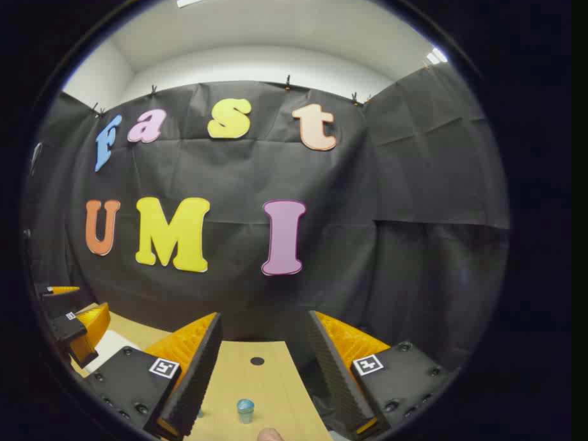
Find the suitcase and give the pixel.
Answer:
(111, 349)

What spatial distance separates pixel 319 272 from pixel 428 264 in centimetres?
43.8

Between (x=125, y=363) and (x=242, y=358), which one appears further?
(x=242, y=358)

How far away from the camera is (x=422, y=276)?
2.191 ft

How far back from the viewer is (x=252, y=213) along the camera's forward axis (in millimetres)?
753

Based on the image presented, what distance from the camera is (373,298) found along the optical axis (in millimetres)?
829

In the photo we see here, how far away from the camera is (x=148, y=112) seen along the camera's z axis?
2.355 ft

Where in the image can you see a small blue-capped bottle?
(246, 409)

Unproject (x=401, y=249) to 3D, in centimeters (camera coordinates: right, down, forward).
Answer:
(44.4, 11.7, 77.7)

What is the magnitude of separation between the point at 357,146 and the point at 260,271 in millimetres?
765

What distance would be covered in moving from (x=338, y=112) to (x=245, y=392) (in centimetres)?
135.1

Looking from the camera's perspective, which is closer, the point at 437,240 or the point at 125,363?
the point at 125,363

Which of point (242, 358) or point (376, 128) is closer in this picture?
point (242, 358)

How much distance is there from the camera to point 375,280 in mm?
850

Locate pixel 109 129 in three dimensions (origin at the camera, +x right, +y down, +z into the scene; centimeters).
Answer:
(-90.5, -59.2, 66.9)

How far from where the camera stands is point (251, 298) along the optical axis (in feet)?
2.40

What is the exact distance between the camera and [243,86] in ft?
2.72

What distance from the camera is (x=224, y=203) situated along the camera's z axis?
0.75m

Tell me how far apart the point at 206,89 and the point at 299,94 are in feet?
1.49
